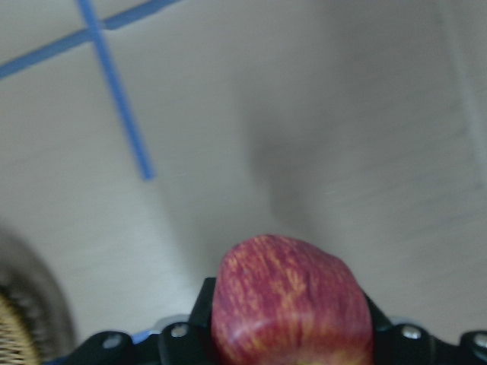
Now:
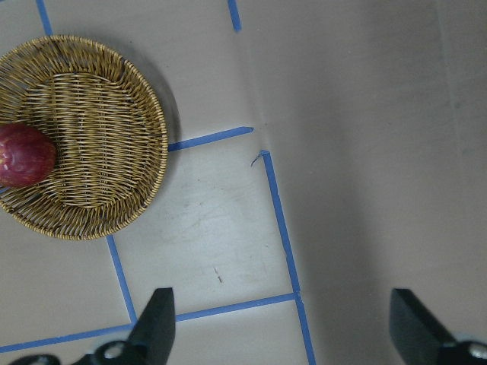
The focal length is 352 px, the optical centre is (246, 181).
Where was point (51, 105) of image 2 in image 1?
out of view
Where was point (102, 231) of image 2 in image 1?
out of view
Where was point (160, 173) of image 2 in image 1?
out of view
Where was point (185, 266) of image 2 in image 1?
out of view
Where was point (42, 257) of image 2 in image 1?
out of view
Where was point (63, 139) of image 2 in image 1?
out of view
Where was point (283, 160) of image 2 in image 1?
out of view
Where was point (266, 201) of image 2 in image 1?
out of view
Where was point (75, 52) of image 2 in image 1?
out of view
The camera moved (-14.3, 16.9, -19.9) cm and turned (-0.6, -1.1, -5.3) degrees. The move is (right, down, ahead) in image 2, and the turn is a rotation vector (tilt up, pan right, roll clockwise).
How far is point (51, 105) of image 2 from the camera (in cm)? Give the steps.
Match in image 1: out of view, so can't triangulate
Depth by eye ≈ 45.5 cm
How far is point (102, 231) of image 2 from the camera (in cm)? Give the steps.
Match in image 1: out of view, so can't triangulate
Depth by eye ≈ 45.6 cm
